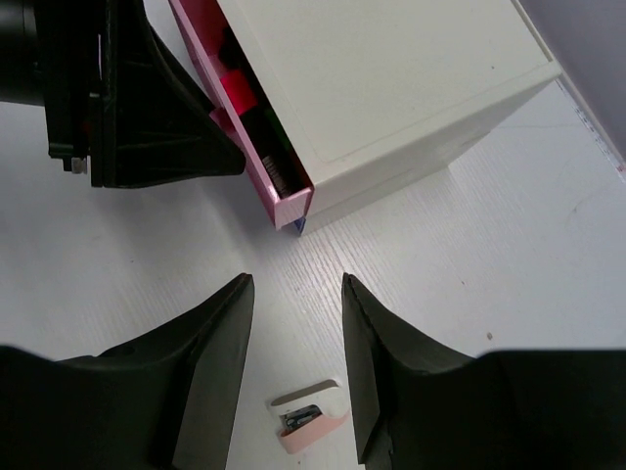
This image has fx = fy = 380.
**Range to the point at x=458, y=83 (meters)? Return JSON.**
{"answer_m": 0.222}

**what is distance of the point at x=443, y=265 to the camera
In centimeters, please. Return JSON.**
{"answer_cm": 36.9}

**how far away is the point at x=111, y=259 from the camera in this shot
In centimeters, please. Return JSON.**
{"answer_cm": 34.2}

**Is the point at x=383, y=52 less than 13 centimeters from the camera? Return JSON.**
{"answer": false}

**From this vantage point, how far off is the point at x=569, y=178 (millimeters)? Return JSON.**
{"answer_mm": 397}

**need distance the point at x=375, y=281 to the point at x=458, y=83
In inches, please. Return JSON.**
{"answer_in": 7.6}

